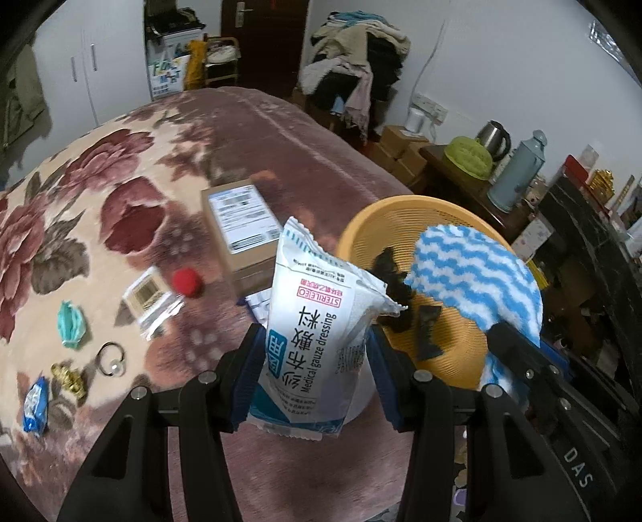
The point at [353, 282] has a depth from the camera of 94 millimeters.
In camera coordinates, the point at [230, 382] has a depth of 75 millimeters.
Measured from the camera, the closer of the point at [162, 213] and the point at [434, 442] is the point at [434, 442].
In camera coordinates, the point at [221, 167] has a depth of 474 millimeters.
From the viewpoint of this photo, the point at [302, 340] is 89 millimeters away.
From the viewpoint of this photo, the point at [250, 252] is 294 millimeters away.
